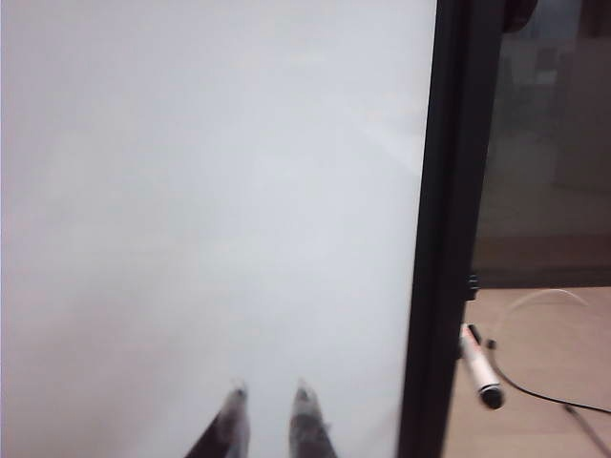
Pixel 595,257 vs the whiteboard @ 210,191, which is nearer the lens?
The whiteboard @ 210,191, I think.
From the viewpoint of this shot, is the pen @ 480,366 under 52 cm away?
yes
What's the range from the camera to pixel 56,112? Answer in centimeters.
It's 28.3 cm away.
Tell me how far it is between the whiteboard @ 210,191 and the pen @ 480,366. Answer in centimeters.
~22.7 cm
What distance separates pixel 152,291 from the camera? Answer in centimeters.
32.6 cm from the camera.
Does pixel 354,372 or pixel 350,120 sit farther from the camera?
My answer is pixel 354,372.
